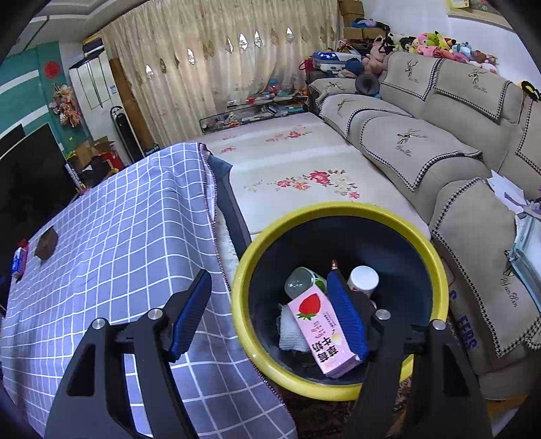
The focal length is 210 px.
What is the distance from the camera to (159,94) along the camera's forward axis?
1.986m

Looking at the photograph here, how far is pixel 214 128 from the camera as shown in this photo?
219.3 centimetres

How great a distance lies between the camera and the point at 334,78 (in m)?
1.556

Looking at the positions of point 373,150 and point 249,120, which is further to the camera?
point 249,120

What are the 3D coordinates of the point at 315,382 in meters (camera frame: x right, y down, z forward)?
(0.038, 0.131, 0.128)

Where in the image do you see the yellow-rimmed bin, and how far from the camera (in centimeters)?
(436, 256), 17.4 centimeters

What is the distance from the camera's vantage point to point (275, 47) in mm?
1846

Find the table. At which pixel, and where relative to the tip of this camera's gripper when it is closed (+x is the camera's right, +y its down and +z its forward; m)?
(112, 236), offset (-0.219, -0.015, 0.099)

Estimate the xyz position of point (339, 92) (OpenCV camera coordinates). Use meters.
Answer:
(0.631, -1.146, 1.516)

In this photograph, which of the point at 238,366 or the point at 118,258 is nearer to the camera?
the point at 238,366

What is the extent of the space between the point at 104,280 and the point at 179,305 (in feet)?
0.580

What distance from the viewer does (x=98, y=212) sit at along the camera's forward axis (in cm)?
28.5

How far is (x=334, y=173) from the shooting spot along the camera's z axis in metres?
1.134

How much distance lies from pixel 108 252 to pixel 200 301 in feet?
0.679

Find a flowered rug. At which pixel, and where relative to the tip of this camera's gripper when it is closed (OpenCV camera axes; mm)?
(298,172), offset (172, -327, 1081)

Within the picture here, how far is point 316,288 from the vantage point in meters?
0.260

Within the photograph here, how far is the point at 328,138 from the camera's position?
1.501m

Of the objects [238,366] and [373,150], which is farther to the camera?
[373,150]

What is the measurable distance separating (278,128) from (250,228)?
1289mm

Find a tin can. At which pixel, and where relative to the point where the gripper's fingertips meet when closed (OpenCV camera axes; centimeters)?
(299, 282), offset (4.4, 5.2, 16.2)

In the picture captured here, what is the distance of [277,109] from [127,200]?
7.223 feet

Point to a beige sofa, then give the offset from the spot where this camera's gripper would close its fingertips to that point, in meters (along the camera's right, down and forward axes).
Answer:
[422, 142], offset (0.704, -0.399, 0.583)

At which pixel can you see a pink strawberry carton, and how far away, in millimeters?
(321,331), 205 millimeters
